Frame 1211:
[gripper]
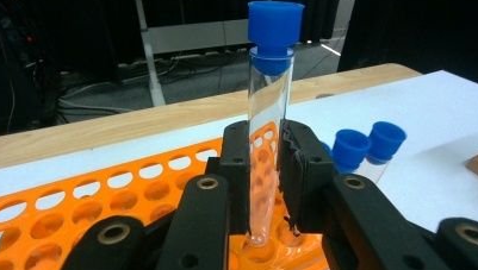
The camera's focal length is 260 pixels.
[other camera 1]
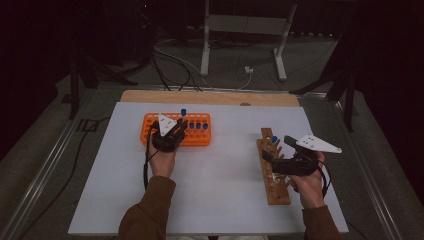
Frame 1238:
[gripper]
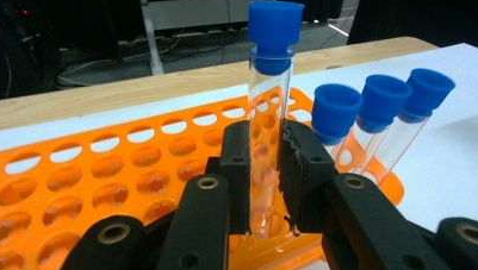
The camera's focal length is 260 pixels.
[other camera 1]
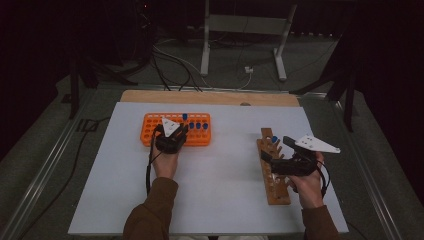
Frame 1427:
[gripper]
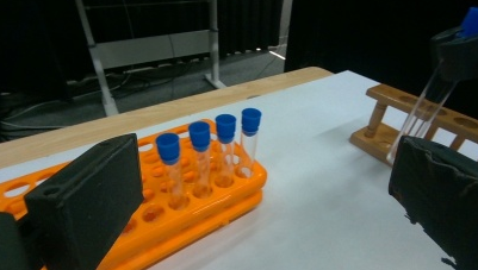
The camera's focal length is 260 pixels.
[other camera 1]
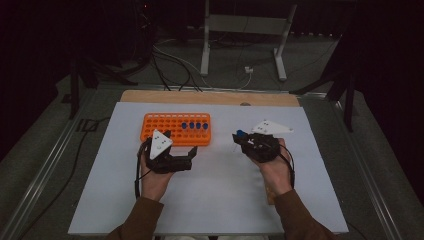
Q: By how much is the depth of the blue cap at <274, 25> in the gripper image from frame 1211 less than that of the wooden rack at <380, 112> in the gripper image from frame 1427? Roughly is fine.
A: 274 mm
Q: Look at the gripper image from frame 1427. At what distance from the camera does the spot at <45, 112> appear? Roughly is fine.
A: 1594 mm
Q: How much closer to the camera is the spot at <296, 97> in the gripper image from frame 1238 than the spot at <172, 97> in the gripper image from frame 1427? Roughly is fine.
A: 1562 mm
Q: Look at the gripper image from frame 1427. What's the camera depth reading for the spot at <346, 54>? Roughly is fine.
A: 1308 mm
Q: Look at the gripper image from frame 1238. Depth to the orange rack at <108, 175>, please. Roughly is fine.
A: 152 mm
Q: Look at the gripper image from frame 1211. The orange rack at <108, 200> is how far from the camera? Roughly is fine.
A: 176 mm
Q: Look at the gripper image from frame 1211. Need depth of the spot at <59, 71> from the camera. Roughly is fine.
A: 1694 mm
